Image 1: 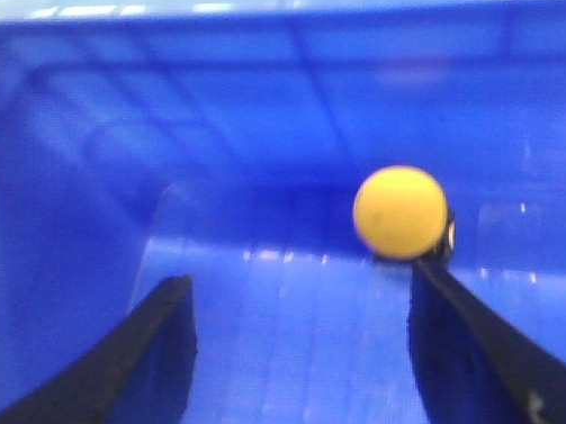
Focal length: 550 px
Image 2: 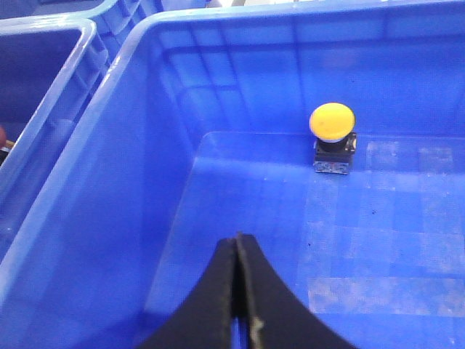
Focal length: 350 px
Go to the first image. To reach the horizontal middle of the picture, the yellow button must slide left.
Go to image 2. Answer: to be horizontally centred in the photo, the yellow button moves left.
